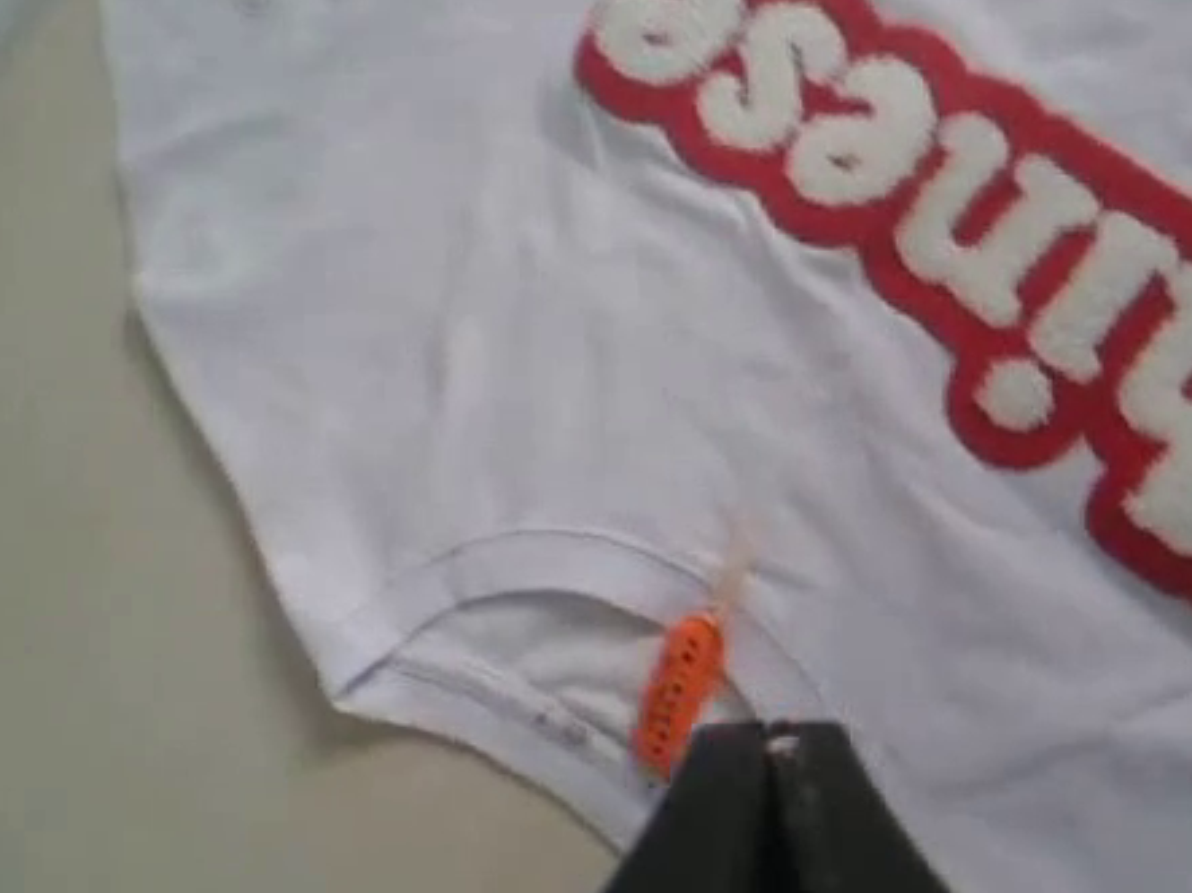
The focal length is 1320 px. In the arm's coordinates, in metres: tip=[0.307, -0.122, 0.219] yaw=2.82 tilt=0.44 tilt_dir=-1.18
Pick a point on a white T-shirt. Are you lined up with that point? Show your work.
White T-shirt: at (1107, 273)
Spot straight below the gripper: (1025, 562)
Offset right in the image ≈ 0.021 m
Offset up in the image ≈ 0.077 m
Image right, in the arm's axes = (cos(yaw), sin(yaw)) = (cos(2.82), sin(2.82)) = (-0.949, 0.316)
Image up, in the arm's axes = (-sin(yaw), cos(yaw)) = (-0.316, -0.949)
Move = offset right × image right + offset up × image up = 0.021 × (-0.949, 0.316) + 0.077 × (-0.316, -0.949) = (-0.044, -0.066) m
Target = tip + move = (0.307, -0.122) + (-0.044, -0.066) = (0.263, -0.188) m
Distance to move = √((-0.044)² + (-0.066)²) = 0.079 m
Lined up (within 0.02 m)? 0.079 ≥ 0.02, so no
